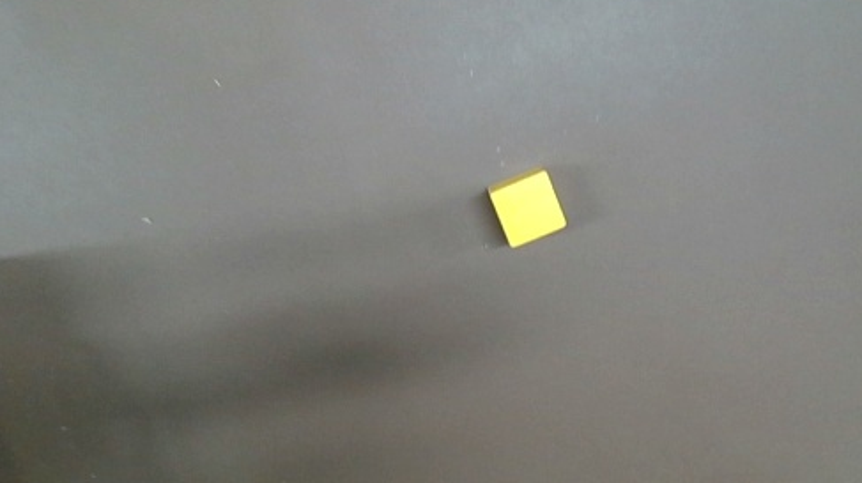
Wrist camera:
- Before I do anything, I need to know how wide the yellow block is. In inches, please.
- 2.1 inches.
